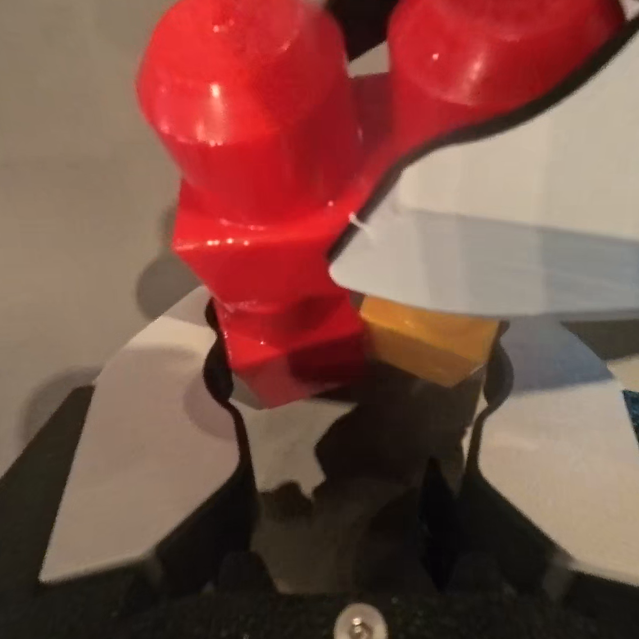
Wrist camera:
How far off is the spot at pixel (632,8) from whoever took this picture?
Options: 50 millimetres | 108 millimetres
108 millimetres
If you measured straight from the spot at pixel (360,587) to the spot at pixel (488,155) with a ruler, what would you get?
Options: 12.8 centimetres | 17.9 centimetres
12.8 centimetres
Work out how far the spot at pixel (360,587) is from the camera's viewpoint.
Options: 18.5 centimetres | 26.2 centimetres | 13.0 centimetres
13.0 centimetres
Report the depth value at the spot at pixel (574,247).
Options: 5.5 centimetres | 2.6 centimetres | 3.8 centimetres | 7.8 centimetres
3.8 centimetres
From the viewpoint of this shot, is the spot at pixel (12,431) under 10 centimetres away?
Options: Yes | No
No
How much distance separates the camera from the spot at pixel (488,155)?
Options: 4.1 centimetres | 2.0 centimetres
4.1 centimetres
